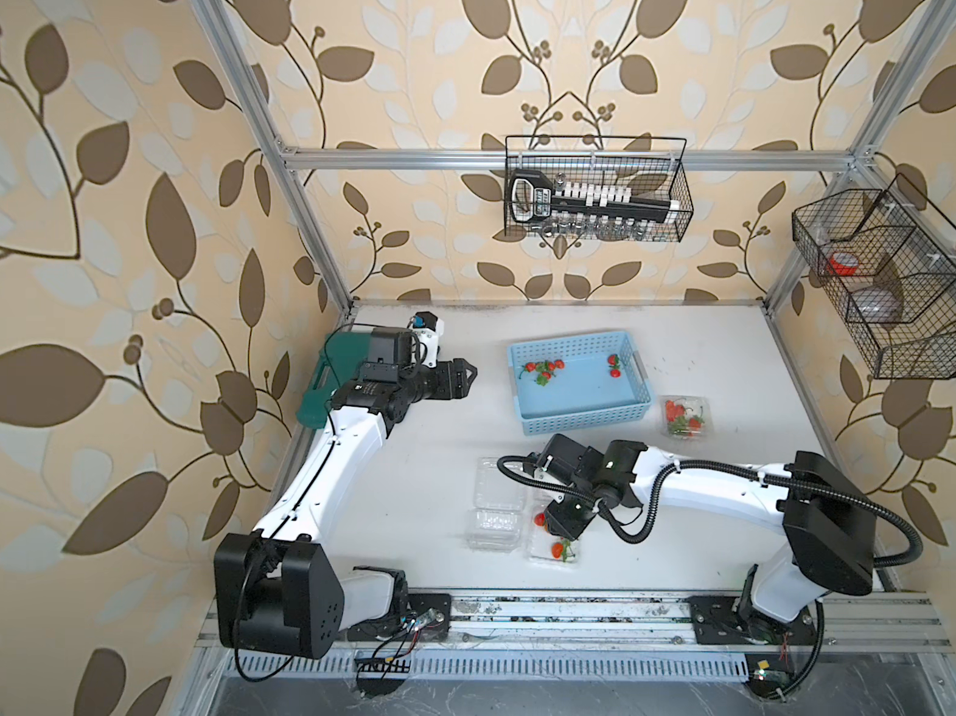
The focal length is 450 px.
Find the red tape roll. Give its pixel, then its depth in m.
(844, 264), 0.828 m
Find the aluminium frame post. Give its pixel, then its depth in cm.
(206, 2), 73.0 cm
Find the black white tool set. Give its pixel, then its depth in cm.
(565, 209), 88.0 cm
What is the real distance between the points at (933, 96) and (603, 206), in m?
0.601
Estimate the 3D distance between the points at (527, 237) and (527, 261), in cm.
6.6
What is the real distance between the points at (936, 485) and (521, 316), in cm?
91.6
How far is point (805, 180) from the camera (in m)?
0.995
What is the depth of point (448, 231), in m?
1.098
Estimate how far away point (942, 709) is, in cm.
68.3
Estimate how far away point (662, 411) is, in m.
0.999
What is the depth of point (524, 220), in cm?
92.1
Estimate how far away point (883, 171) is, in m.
0.888
